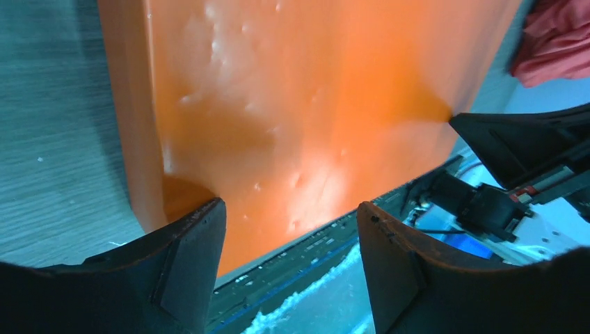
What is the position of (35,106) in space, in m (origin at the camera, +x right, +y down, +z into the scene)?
(-0.117, -0.028, 0.135)

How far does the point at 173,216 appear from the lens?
0.131 meters

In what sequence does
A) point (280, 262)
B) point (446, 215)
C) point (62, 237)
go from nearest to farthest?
point (62, 237)
point (280, 262)
point (446, 215)

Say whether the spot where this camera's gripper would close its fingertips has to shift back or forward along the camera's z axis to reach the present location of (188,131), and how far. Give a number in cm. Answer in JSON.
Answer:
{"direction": "back", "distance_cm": 3.3}

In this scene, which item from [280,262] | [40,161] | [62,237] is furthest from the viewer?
[280,262]

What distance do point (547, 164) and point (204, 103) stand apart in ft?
0.914

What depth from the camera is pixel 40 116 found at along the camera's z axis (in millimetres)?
138

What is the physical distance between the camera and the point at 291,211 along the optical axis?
18.7 cm

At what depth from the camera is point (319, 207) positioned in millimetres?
207

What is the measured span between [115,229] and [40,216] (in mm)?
41

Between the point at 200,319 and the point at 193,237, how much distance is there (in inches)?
1.29

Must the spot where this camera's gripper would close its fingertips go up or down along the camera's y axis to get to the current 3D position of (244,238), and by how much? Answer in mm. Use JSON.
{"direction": "down", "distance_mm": 21}

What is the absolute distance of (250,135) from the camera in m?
0.137

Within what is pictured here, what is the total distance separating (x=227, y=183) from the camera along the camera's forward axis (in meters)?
0.142

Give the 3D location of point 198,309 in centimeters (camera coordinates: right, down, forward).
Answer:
(-3.4, 5.0, 10.6)

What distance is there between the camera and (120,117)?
5.86 inches

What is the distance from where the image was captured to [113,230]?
191 millimetres

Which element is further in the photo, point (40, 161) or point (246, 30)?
point (40, 161)

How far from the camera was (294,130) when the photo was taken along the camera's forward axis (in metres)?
0.154

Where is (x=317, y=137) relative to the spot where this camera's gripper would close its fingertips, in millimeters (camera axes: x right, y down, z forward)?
(15, -35, 19)

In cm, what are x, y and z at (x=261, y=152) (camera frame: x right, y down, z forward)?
(-1.6, -0.8, 14.7)

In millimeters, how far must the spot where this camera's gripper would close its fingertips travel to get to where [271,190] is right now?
19

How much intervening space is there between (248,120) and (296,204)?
7.2 cm

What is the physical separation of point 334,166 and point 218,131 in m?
0.090

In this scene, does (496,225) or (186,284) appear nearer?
(186,284)

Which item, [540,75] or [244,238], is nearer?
[244,238]
